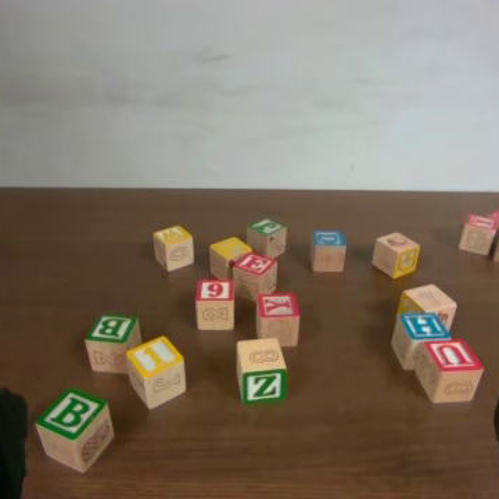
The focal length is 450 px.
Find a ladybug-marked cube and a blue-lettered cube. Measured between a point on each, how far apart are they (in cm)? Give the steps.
Ladybug-marked cube: at (75, 430), depth ≈ 25.1 cm
Blue-lettered cube: at (420, 327), depth ≈ 33.0 cm
Offset in the image plane ≈ 22.8 cm
Depth offset = 33.0 - 25.1 = 7.9 cm
Straight-line distance = √(offset in the image plane² + depth offset²) = √(22.8² + 7.9²) = 24.1 cm
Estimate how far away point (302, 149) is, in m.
0.597
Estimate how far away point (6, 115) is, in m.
0.578
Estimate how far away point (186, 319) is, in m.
0.385
